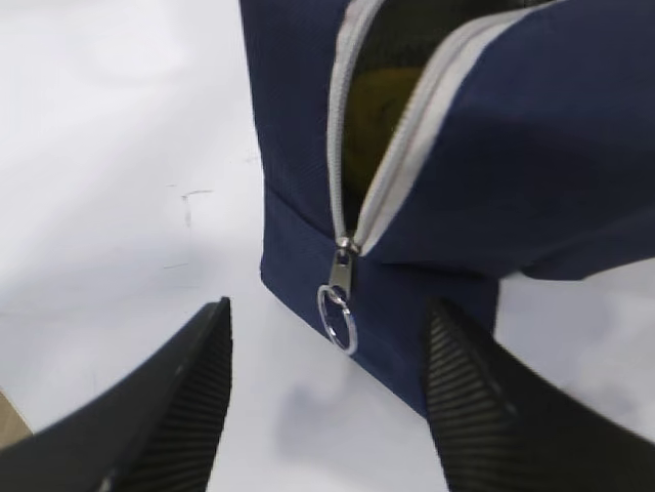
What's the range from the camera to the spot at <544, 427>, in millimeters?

~69 millimeters

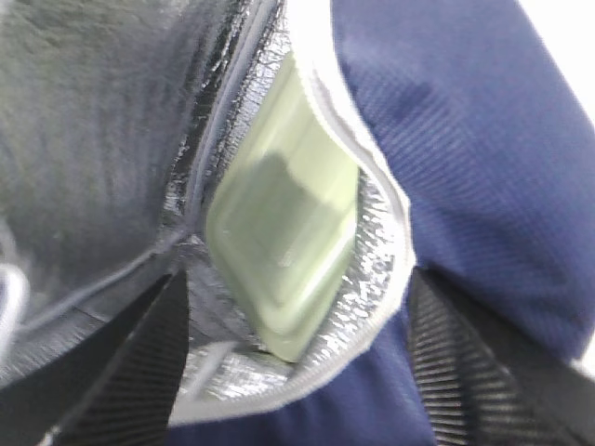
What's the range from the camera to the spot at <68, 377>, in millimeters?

~73 millimeters

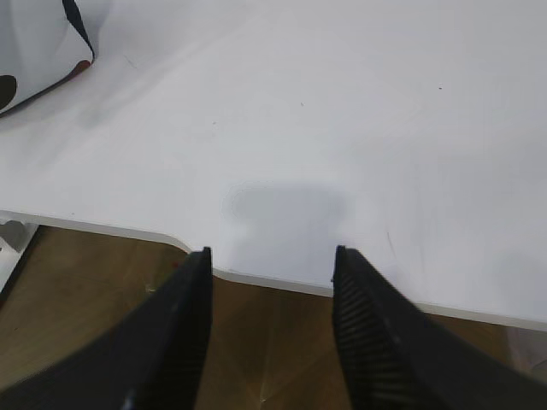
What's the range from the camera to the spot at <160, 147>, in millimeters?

~403 millimeters

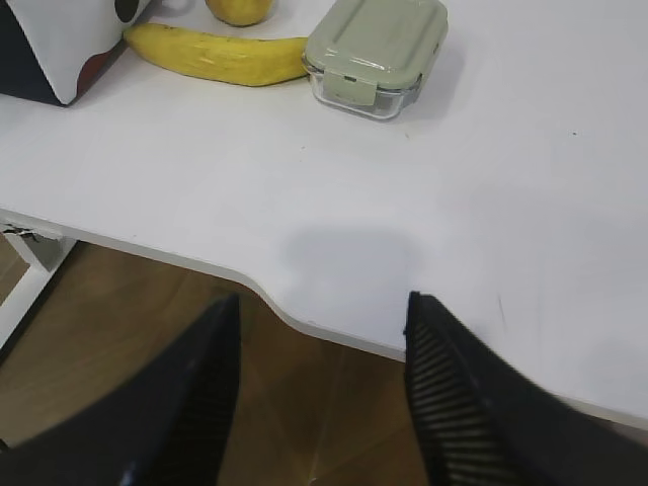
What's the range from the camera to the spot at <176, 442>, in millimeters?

~73 millimeters

